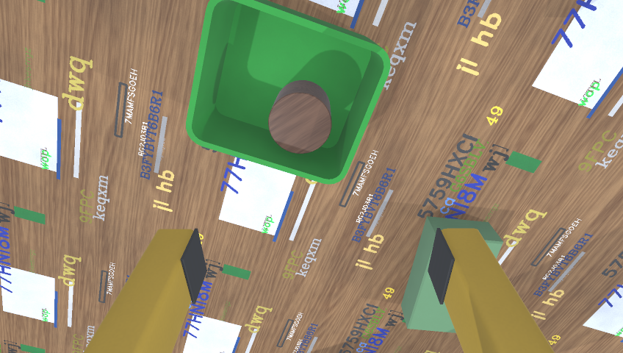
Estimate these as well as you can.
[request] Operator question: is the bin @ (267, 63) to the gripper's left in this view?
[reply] Yes
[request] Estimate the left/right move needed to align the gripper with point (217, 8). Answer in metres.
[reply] About 0.053 m to the left, I think.
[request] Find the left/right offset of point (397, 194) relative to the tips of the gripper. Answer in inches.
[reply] 2.6 in to the right, more or less.
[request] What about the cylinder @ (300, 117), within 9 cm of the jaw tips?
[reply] No
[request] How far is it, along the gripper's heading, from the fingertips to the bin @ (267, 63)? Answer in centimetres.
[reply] Around 15.2 cm forward.
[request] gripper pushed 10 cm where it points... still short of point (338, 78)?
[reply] Yes
